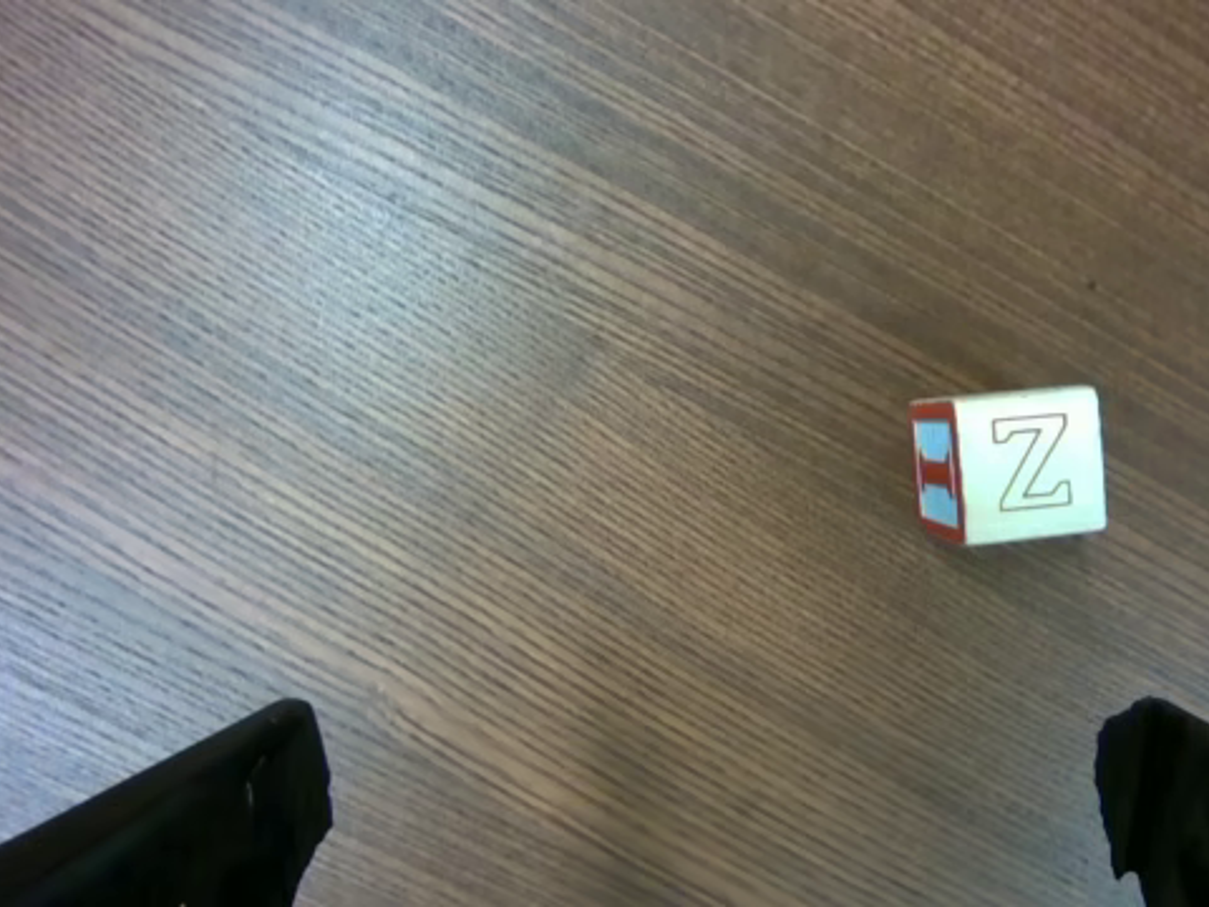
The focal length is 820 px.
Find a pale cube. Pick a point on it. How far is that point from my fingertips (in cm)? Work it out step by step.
Where the fingertips would meet: at (721, 745), depth ≈ 9.5 cm
Pale cube: at (1008, 444), depth ≈ 16.3 cm
Forward = object depth - fingertip depth = 16.3 - 9.5 = 6.8 cm
Right of the fingertips ≈ 5.7 cm
Down from the fingertips ≈ -3.6 cm
Distance = √(forward² + right² + down²) = √(6.8² + 5.7² + (-3.6)²) = 9.6 cm
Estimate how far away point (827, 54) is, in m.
0.188
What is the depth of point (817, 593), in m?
0.192
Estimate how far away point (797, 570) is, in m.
0.192
